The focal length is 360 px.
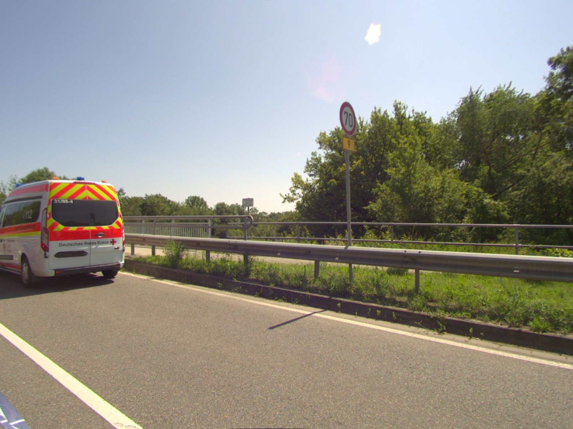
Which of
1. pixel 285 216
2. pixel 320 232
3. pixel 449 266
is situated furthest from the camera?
pixel 285 216

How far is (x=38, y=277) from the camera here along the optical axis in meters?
7.10

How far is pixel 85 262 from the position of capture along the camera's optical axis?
660 cm

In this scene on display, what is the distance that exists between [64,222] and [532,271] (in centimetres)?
745

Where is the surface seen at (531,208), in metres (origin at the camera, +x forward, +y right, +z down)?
(17.08, 11.34, -0.28)

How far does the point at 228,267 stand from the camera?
323 inches

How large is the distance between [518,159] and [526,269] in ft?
52.3

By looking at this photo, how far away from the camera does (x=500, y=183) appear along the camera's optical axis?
61.3ft

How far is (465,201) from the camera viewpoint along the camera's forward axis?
1714cm

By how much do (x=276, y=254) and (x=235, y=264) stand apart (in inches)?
63.8

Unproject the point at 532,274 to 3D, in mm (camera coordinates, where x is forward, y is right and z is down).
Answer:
(4747, 3170, 754)

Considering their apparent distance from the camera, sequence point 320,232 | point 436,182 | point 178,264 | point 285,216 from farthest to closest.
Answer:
point 285,216
point 320,232
point 436,182
point 178,264

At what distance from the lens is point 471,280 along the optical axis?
22.2ft

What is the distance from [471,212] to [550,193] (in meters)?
5.04

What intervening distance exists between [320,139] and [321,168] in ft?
7.30

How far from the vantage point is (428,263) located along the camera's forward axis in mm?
5490

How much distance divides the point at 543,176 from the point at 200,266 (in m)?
14.8

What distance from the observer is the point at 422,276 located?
7.22 meters

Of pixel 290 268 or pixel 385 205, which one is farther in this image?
pixel 385 205

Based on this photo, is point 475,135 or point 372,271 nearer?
point 372,271

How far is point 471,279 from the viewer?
22.5 feet

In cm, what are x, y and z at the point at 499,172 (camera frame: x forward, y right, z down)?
(1799, 1042, -199)

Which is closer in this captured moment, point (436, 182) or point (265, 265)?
point (265, 265)
